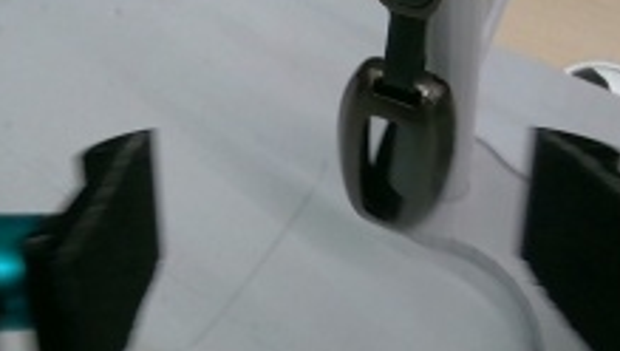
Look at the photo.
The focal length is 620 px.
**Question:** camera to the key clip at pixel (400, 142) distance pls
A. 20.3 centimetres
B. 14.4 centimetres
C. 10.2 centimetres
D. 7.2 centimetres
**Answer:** A

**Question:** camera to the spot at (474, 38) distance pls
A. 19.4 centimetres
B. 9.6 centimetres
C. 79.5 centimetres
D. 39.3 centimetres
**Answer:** A

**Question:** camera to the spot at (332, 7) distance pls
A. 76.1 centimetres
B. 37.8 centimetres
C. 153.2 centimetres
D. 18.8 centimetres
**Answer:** B

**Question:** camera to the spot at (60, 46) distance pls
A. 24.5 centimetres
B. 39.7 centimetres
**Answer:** B

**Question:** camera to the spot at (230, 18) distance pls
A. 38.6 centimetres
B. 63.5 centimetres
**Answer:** A

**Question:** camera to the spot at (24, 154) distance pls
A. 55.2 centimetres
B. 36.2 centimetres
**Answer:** B

